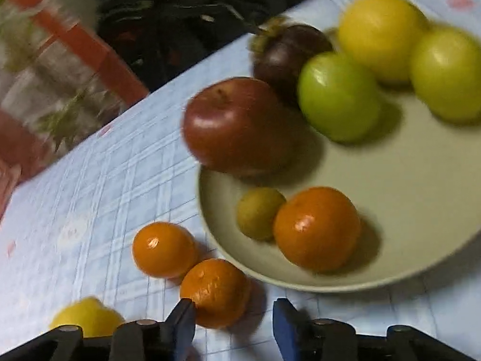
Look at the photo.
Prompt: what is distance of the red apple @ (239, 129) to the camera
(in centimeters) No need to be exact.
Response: 18 centimeters

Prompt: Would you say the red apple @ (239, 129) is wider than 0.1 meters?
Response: nope

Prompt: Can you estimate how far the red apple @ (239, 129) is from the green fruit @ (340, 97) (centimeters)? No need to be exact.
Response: 5 centimeters

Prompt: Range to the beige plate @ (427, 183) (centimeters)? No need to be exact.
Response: 15 centimeters

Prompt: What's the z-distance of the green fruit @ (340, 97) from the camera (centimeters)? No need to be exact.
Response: 16 centimeters

